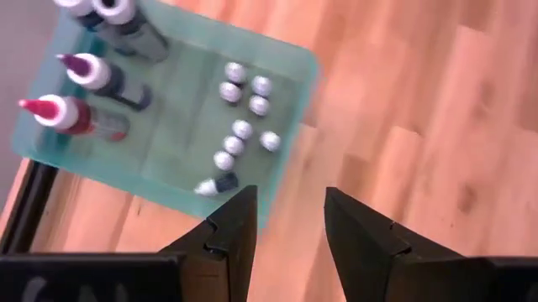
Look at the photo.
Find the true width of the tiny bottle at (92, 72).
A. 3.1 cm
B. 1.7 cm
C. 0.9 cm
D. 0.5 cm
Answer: A.
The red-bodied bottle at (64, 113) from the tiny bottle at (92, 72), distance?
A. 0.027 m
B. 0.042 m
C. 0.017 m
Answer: B.
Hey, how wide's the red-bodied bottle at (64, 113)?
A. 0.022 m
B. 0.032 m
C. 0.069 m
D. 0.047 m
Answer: B.
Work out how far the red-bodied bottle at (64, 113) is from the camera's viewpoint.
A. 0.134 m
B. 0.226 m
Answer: B.
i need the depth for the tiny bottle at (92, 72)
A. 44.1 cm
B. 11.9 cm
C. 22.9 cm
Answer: C.
